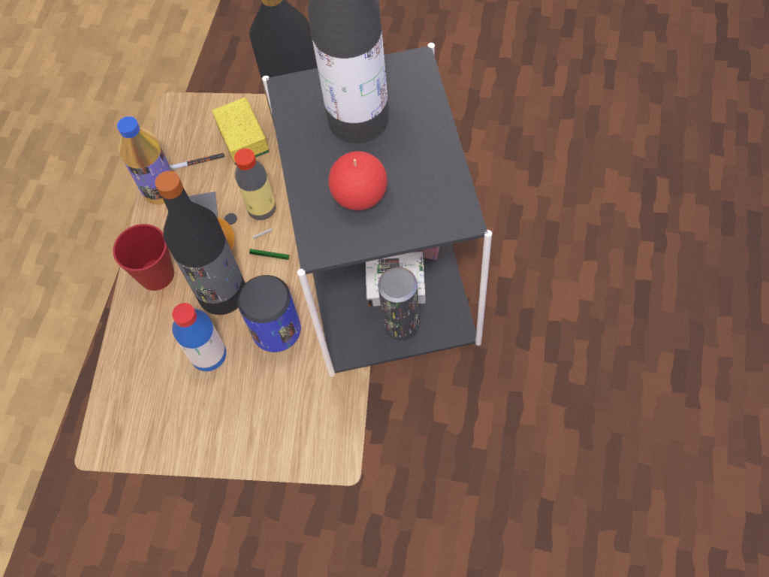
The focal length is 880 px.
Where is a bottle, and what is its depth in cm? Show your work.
Pixel: (254, 185)
Endpoints: (238, 189), (267, 179)
Apparent span = sqrt((267 - 238)^2 + (189 - 179)^2) = 31 px
Real span: about 4.5 cm
Depth = focal length * real span / apparent span = 880 * 4.5 / 31 = 127.7 cm
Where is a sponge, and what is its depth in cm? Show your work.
Pixel: (240, 128)
Endpoints: (223, 138), (258, 123)
Apparent span = sqrt((258 - 223)^2 + (138 - 123)^2) = 38 px
Real span: about 6.2 cm
Depth = focal length * real span / apparent span = 880 * 6.2 / 38 = 143.6 cm
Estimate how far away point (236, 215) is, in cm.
140.1
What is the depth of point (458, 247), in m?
1.353
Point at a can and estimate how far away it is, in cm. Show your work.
Pixel: (399, 303)
Endpoints: (380, 305), (417, 302)
Apparent span = sqrt((417 - 380)^2 + (305 - 302)^2) = 37 px
Real span: about 5.0 cm
Depth = focal length * real span / apparent span = 880 * 5.0 / 37 = 118.9 cm
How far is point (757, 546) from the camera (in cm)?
112.7
